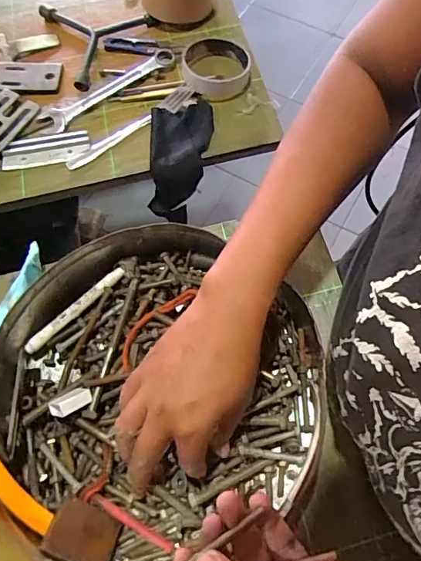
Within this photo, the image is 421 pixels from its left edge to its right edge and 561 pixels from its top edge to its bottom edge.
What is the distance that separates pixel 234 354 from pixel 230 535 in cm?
10.3

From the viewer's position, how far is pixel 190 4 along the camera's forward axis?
0.548 m

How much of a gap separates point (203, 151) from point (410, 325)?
1.083ft

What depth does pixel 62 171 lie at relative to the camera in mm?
506

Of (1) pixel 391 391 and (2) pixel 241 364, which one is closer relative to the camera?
(1) pixel 391 391

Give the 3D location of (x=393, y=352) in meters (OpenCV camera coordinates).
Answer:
(0.107, 0.041, 0.265)

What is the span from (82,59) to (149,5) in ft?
0.366

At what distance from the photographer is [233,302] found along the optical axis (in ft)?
1.054

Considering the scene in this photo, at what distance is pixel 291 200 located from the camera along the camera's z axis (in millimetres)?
334

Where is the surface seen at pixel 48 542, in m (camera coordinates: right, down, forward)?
(-0.112, 0.180, 0.342)

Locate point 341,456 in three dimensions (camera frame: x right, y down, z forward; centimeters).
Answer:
(11.3, 14.8, 40.0)

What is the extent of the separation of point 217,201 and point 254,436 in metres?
1.175

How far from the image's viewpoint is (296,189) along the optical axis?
33.5cm

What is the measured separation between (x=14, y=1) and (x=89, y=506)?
2.080 feet

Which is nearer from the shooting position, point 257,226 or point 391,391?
point 391,391

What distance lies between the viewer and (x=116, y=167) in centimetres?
50.7

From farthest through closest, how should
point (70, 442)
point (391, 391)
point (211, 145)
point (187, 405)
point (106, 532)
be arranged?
point (211, 145)
point (70, 442)
point (106, 532)
point (187, 405)
point (391, 391)

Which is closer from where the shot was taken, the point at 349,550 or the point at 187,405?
the point at 187,405

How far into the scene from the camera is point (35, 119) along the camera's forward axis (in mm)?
523

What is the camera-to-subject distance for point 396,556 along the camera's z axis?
0.366 meters

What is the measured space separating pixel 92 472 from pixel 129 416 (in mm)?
85

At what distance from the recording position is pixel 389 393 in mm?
275

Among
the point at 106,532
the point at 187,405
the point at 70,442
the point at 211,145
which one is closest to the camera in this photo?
the point at 187,405
